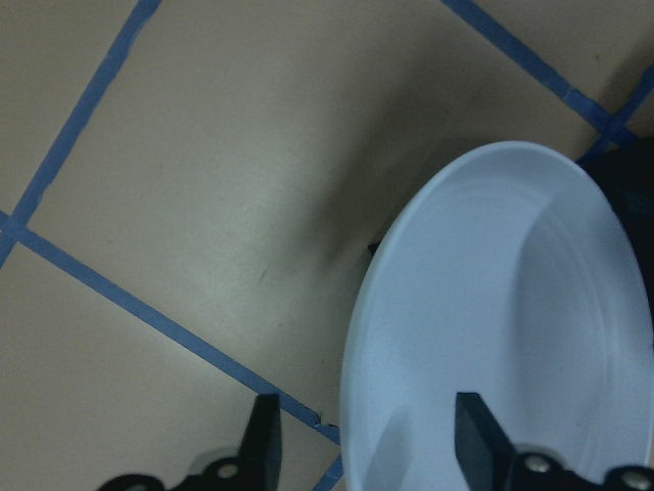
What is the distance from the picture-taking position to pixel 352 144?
9.80 inches

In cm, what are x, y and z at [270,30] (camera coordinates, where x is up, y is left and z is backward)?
(10.9, 3.0, -23.8)

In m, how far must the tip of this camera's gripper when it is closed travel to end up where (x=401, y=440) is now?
0.054

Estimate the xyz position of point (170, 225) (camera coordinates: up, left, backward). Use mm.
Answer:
(12, 86, -255)

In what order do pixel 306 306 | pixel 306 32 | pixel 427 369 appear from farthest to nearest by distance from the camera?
pixel 306 306, pixel 306 32, pixel 427 369

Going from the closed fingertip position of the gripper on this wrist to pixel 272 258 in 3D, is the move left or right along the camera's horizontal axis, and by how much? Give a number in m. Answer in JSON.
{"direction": "left", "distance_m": 0.044}

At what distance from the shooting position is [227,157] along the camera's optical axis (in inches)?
9.79

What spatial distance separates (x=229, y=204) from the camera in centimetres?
25.3

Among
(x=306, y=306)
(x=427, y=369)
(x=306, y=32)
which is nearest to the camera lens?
(x=427, y=369)

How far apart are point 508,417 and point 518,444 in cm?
1.3

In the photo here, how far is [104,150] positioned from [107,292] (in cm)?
7.6

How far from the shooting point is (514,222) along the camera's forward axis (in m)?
0.222

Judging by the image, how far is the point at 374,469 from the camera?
186 mm

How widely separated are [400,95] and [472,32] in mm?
48

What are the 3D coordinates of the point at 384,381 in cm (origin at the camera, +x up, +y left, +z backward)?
(-5.6, -2.3, -19.9)

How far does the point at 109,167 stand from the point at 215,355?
0.382 ft

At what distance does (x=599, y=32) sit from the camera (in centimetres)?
24.1

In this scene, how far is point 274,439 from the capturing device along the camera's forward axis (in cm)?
13.8

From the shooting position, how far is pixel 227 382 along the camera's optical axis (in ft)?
0.890

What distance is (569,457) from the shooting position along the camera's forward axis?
0.789ft

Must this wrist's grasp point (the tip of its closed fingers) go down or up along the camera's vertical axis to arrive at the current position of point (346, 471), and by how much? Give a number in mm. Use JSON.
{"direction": "down", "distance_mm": 20}

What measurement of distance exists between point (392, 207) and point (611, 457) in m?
0.166

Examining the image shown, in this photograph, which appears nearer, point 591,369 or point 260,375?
point 591,369

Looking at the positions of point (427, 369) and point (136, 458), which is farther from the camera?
point (136, 458)

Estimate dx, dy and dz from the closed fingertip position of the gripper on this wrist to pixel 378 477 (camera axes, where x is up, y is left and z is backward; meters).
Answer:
(-0.034, -0.007, -0.028)

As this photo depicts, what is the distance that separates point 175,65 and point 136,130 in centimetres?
3.9

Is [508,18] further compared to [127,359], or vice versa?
[127,359]
